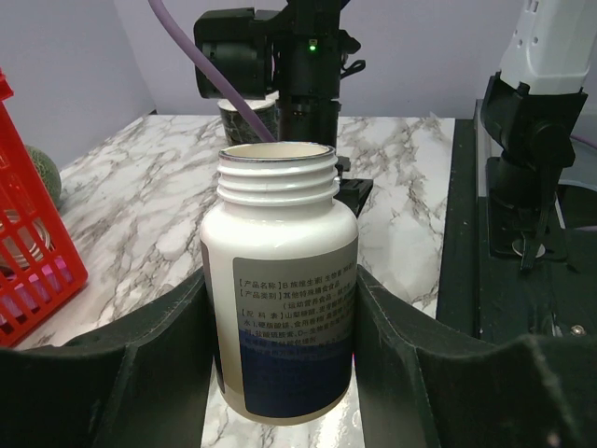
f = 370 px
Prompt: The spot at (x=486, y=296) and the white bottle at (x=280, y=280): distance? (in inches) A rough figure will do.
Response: 12 inches

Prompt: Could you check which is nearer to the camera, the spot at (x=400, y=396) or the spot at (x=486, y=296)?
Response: the spot at (x=400, y=396)

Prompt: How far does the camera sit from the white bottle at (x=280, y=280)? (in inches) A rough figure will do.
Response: 4 inches

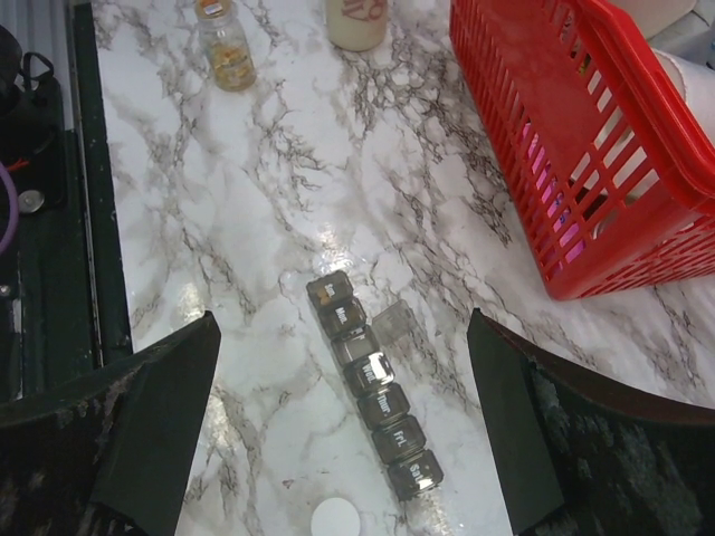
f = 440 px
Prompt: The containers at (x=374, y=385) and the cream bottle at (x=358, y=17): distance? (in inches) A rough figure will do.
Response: 17 inches

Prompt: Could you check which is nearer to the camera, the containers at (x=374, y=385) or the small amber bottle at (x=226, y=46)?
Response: the containers

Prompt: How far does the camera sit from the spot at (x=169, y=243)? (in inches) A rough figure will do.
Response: 18 inches

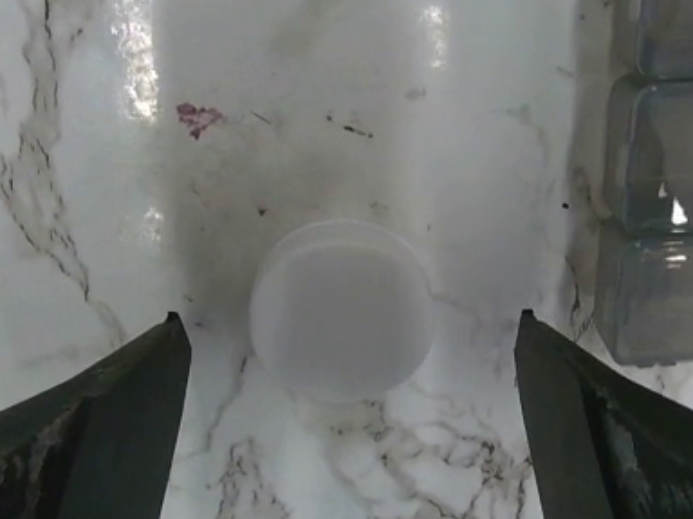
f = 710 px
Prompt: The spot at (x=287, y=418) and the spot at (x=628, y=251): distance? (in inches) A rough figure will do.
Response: 3 inches

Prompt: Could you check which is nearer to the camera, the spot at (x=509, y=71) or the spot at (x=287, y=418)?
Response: the spot at (x=509, y=71)

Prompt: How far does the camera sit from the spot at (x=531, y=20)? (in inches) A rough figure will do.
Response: 5 inches

